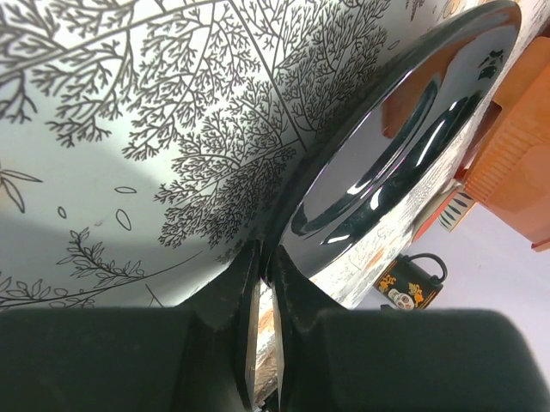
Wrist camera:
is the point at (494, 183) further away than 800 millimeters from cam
no
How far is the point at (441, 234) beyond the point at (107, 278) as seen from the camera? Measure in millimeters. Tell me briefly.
Around 764 millimeters deeper.
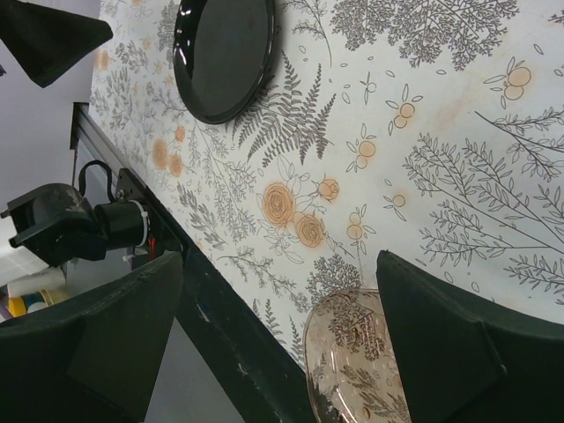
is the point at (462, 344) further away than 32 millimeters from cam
yes
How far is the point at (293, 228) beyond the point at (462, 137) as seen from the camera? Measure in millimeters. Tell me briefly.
Around 98 millimeters deeper.
